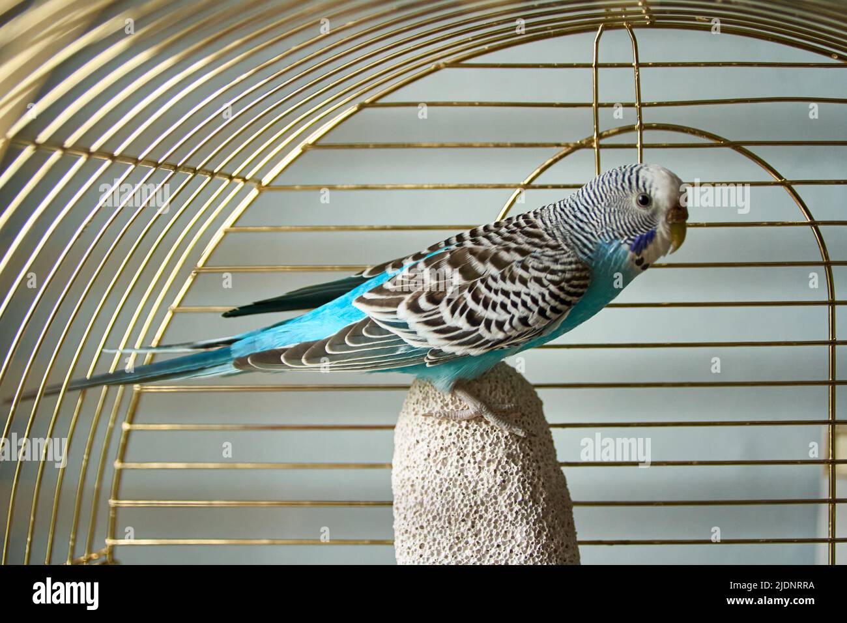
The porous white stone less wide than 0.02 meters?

No

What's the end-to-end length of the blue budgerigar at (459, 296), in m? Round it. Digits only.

0.17

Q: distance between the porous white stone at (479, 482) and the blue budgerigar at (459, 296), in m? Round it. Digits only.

0.05

